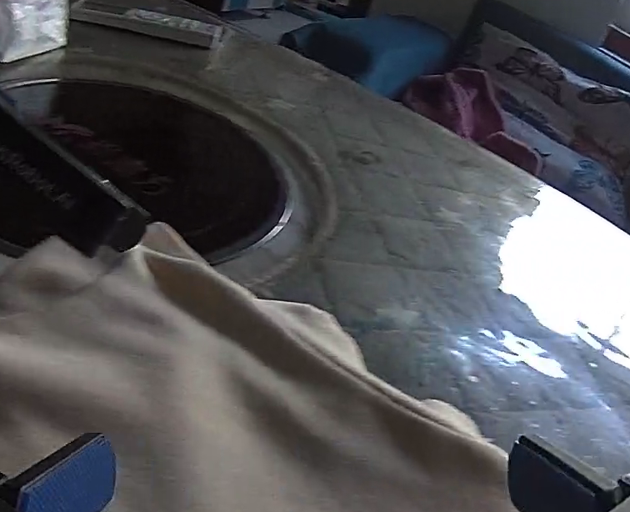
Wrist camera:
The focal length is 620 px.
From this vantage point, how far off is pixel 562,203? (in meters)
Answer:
0.54
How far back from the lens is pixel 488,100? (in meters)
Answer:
1.51
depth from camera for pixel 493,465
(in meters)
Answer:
0.21
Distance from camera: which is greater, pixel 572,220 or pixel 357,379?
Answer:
pixel 572,220
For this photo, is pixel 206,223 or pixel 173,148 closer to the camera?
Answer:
pixel 206,223
